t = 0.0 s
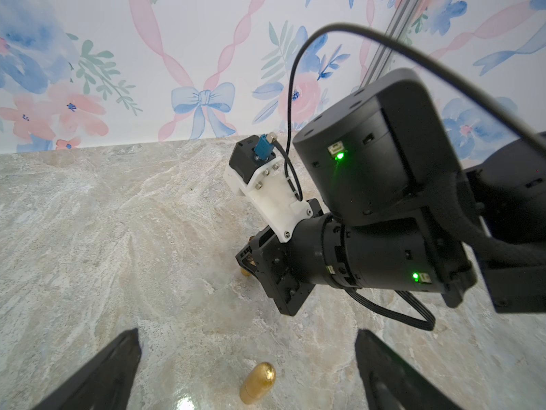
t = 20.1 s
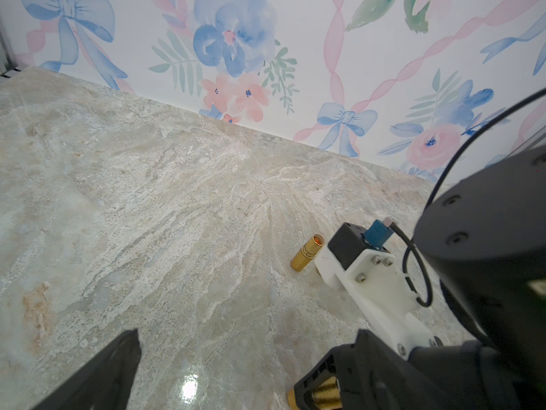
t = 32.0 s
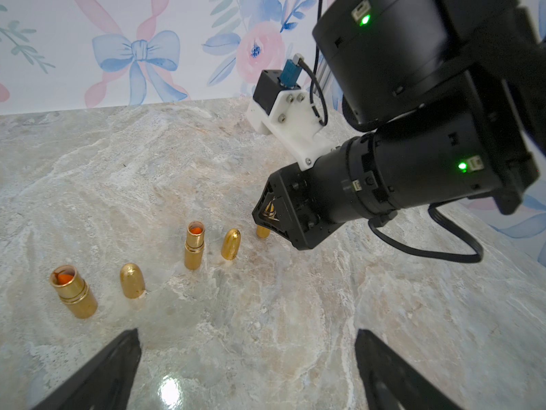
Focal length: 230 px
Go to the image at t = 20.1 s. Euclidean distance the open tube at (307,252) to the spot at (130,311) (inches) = 7.9
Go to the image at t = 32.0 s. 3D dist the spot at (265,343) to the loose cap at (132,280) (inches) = 5.4
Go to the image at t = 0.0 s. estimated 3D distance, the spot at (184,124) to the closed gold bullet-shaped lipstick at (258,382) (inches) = 18.5
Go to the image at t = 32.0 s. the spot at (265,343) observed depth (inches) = 8.8
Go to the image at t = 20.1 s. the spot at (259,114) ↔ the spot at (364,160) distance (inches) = 12.6
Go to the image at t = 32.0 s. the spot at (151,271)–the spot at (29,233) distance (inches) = 5.1
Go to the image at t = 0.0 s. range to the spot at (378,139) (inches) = 4.8
